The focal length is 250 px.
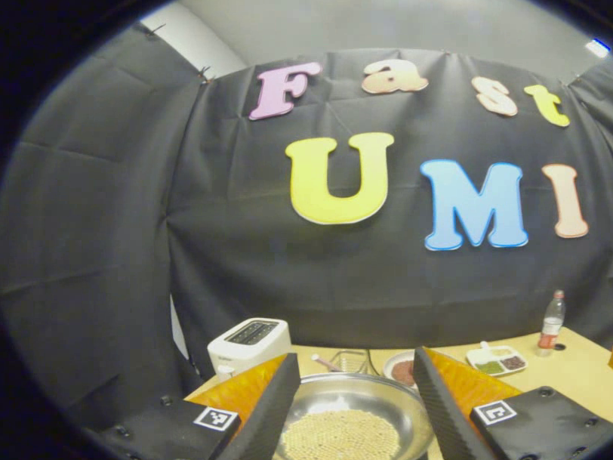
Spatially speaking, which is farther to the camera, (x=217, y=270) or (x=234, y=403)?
(x=217, y=270)

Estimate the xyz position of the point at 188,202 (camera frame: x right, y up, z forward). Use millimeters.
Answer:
(-400, 110, 743)

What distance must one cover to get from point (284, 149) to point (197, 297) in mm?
607

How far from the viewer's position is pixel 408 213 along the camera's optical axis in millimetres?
564

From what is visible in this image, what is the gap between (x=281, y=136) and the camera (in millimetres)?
670

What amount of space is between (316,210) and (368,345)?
0.450 metres

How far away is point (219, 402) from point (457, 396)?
0.097m

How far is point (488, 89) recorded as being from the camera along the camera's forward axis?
488mm

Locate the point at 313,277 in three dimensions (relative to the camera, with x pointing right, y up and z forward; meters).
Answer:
(0.017, -0.144, 0.634)

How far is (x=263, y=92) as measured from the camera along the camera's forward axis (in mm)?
690

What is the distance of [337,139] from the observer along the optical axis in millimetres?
633

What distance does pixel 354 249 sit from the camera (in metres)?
0.602

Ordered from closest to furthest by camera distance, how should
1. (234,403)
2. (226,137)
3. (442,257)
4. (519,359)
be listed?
(234,403) < (519,359) < (442,257) < (226,137)

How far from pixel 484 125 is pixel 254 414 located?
2.616 ft

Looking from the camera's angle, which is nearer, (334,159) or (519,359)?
(519,359)

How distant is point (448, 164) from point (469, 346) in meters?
0.562

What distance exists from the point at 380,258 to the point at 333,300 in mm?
181

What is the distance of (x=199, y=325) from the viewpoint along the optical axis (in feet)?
2.444

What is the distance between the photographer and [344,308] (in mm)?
610

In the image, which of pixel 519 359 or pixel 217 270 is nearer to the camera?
pixel 519 359

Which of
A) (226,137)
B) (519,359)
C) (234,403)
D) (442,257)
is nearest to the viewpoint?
(234,403)

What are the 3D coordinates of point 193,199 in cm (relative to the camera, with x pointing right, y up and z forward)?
(-37.7, 11.9, 73.8)

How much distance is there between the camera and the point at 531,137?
0.423 meters
